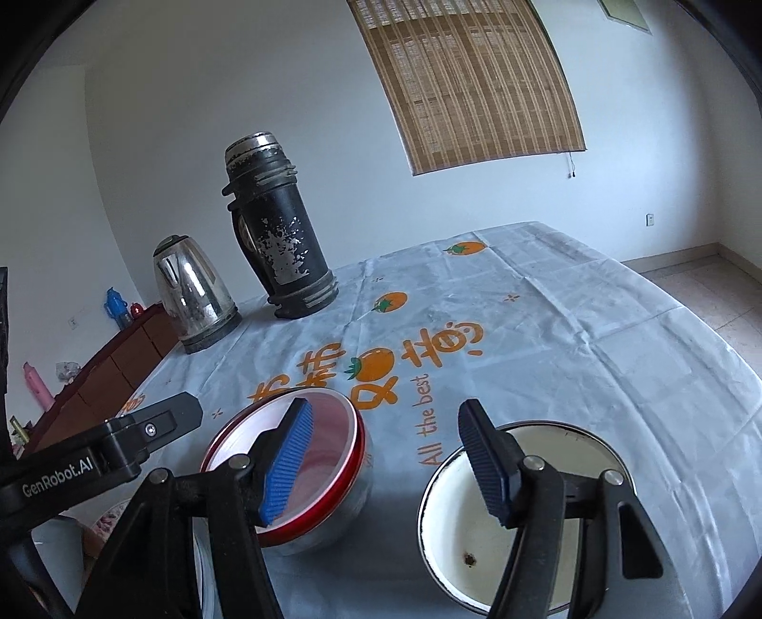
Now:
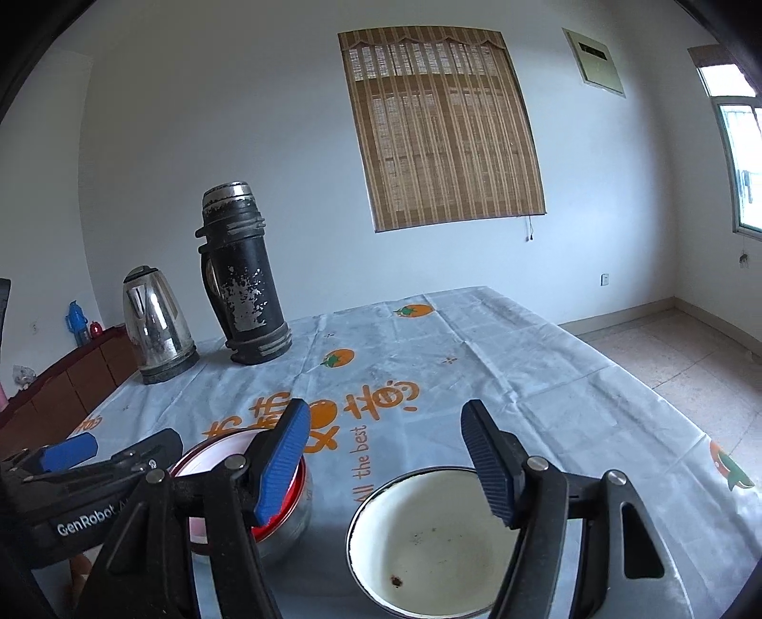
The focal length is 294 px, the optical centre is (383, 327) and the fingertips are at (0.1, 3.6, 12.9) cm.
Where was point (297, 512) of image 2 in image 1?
[358, 483]
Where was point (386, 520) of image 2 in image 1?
[459, 489]
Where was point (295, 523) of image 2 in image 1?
[357, 495]
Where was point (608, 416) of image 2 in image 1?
[683, 363]
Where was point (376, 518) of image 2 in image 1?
[449, 487]
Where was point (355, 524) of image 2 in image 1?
[428, 497]
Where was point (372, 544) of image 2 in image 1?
[444, 518]
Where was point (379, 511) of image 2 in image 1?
[452, 479]
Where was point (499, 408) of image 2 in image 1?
[572, 350]
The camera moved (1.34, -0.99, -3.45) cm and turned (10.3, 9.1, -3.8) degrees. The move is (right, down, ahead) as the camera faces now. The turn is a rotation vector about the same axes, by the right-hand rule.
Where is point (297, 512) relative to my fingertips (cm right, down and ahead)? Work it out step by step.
Same point in image 1: (358, 483)
Lens distortion: too large to triangulate
Depth ≈ 14.7 cm
Right of the camera ≈ -5.3 cm
Down from the camera ≈ 11.3 cm
From the fingertips = (right, down, depth) - fingertips = (-5.3, 11.3, 14.7) - (0.1, 3.6, 12.9) = (-5.4, 7.7, 1.8) cm
Between the fingers? no
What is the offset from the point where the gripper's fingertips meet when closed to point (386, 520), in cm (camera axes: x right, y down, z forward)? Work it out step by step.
Same point in image 1: (459, 489)
Lens distortion: too large to triangulate
Depth ≈ 16.2 cm
Right of the camera ≈ 0.1 cm
Down from the camera ≈ 12.6 cm
From the fingertips = (right, down, depth) - fingertips = (0.1, 12.6, 16.2) - (0.1, 3.6, 12.9) = (0.0, 9.0, 3.3) cm
Between the fingers? no
